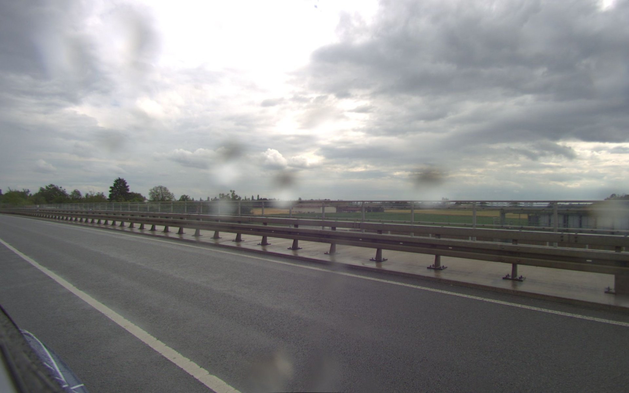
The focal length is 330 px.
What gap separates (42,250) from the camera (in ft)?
33.2

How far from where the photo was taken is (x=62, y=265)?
7623 millimetres

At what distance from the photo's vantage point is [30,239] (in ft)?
43.9

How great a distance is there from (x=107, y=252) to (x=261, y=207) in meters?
6.74

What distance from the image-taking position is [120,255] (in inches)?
350

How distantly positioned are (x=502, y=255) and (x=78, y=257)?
9940 millimetres

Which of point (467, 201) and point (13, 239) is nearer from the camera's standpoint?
point (467, 201)

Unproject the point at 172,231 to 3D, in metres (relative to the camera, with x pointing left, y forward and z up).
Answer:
(6.33, 15.07, -1.62)

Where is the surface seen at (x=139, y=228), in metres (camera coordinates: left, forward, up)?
(8.64, 16.58, -1.63)

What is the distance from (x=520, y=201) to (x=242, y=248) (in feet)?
24.6

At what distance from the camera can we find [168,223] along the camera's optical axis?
13683mm

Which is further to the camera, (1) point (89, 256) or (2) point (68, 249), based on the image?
(2) point (68, 249)

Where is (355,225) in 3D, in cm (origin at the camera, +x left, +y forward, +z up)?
(-109, 776, -70)

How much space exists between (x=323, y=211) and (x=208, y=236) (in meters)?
4.55

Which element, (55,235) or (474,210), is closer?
(474,210)

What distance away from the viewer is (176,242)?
11.6 meters

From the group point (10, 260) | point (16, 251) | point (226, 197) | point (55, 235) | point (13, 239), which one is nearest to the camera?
point (10, 260)

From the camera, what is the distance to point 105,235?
46.4 feet

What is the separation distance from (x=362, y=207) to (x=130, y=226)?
1254cm

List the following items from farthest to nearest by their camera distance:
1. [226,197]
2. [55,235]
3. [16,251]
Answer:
1. [226,197]
2. [55,235]
3. [16,251]

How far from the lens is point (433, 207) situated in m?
9.77

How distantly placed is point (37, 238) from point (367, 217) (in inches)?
530

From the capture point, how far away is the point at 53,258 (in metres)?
8.59
